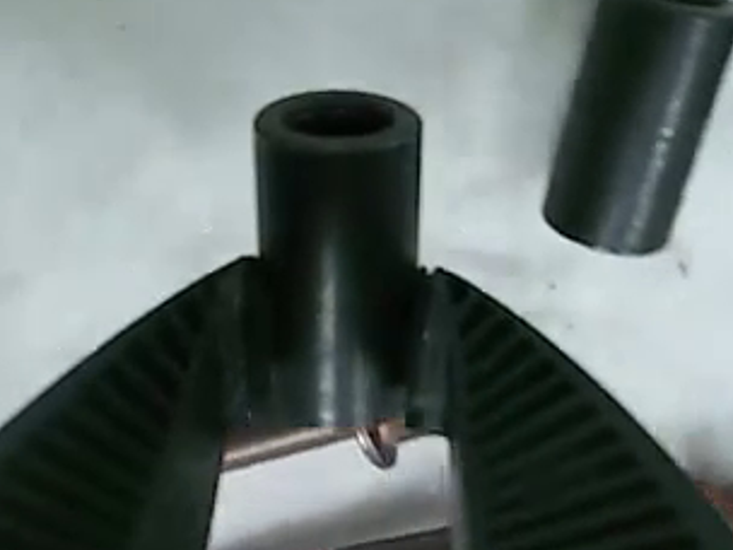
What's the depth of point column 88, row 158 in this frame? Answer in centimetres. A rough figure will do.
15 centimetres

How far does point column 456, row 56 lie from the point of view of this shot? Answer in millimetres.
149 millimetres

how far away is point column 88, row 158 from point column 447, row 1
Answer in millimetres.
55 millimetres

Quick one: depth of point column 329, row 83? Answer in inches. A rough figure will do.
6 inches

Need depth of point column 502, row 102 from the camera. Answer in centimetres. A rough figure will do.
15 centimetres

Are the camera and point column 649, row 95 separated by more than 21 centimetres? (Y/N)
N

